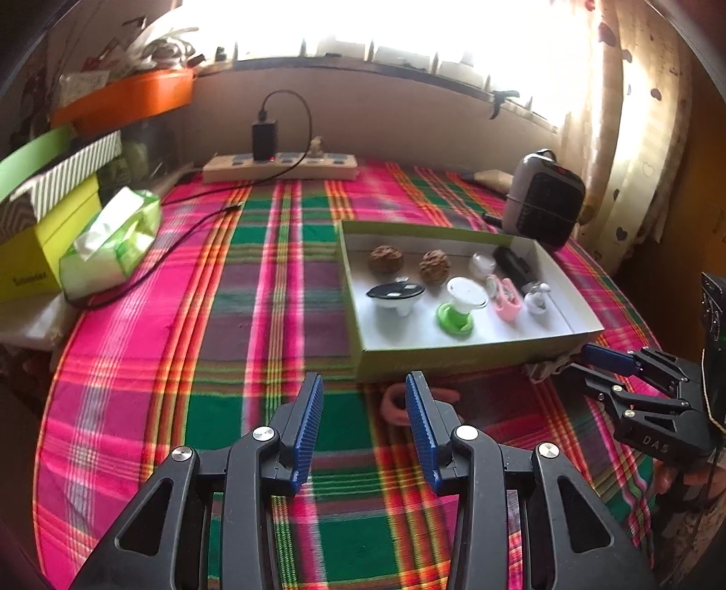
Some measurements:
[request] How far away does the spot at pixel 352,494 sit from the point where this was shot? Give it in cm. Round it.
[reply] It's about 12 centimeters away.
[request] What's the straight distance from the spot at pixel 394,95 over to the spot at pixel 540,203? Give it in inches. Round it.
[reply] About 15 inches, straight-line.
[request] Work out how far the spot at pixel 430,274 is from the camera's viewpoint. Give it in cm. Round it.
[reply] The camera is 23 centimeters from the spot at pixel 430,274.
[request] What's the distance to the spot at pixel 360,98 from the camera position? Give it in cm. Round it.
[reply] It's roughly 45 centimeters from the lens.
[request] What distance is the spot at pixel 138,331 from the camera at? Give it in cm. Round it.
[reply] Depth: 17 centimeters.
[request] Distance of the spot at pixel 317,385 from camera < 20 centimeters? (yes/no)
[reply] Yes
